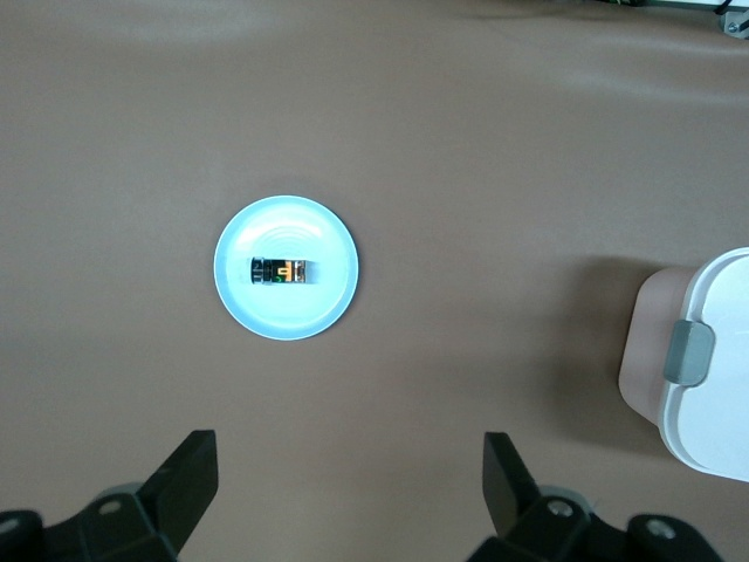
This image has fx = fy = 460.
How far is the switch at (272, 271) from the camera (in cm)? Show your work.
Real span ~ 7.0 cm
Opposite edges: (251, 271), (306, 271)
Span in pixels = 306 - 251 = 55 px
Distance = focal length * real span / span in pixels = 460 * 7.0 / 55 = 58.5 cm
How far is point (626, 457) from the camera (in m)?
0.616
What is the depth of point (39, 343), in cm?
60.2
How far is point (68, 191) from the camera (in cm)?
59.0
